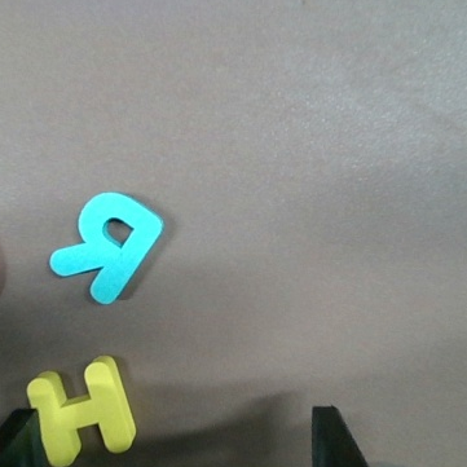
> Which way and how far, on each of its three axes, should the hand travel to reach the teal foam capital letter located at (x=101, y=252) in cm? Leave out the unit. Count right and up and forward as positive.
-2.4, +5.4, +0.5
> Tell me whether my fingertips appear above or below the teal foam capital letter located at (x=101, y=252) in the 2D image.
below
